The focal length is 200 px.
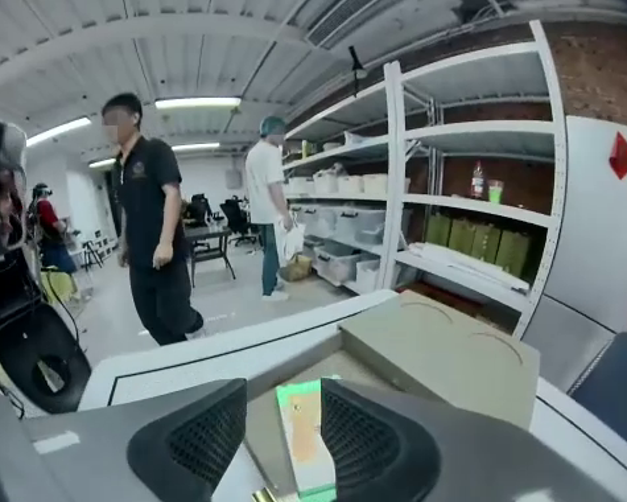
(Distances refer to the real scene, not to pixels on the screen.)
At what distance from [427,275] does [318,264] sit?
1.063 meters

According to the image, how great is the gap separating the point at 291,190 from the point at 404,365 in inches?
97.35

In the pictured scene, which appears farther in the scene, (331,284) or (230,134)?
(230,134)

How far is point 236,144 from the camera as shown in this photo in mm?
5011

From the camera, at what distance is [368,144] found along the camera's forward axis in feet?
4.935

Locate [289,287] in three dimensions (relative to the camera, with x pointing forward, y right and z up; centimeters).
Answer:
(222.0, -26.5, -41.0)

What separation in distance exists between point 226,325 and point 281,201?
1119 mm

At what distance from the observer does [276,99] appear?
3.264m

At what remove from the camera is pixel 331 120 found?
2026mm

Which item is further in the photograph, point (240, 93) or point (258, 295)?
point (240, 93)

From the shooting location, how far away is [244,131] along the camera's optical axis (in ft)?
15.343

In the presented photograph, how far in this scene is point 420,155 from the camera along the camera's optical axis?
1693 mm

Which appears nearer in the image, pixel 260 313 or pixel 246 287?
pixel 260 313

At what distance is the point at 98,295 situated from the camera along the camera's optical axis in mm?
1633

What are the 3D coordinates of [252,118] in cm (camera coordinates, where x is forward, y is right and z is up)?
(394.7, -123.0, 297.6)

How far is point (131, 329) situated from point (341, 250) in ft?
7.331

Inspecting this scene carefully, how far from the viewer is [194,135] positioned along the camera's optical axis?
4.156 m
